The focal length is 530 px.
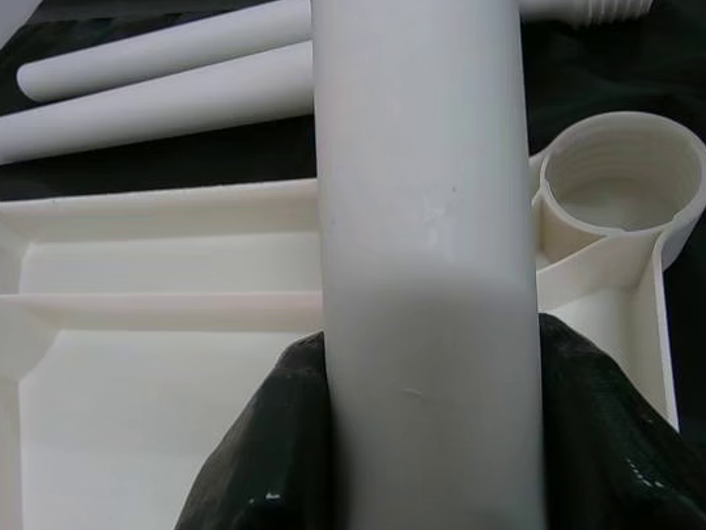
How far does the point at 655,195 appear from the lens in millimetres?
191

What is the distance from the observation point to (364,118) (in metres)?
0.077

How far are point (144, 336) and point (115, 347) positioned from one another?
15 millimetres

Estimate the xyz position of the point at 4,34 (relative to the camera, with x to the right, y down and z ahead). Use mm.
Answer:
(-291, -193, 473)

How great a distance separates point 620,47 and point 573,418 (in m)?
0.227

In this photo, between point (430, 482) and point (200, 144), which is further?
point (200, 144)

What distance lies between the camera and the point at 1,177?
13.71 inches

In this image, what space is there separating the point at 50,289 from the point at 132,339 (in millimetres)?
58

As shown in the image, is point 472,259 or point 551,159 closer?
point 472,259

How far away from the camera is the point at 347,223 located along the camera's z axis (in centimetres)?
7.6

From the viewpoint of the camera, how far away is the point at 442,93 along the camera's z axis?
0.075 metres

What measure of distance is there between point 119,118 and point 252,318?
150 mm

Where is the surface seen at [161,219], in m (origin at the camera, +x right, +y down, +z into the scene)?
(-0.086, -0.020, 0.248)

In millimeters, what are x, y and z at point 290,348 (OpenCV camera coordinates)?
(-9, 13, 83)

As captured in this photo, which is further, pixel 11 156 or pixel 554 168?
pixel 11 156

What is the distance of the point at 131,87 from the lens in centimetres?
29.2

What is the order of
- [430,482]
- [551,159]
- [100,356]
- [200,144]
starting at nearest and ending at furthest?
[430,482] < [551,159] < [100,356] < [200,144]

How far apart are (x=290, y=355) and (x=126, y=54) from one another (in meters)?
0.298

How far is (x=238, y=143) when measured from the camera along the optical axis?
292 mm

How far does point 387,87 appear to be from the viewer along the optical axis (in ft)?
0.251

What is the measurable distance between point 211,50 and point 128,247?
0.388 feet

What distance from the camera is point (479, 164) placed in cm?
7.4

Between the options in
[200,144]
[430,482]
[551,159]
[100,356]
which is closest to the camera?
[430,482]
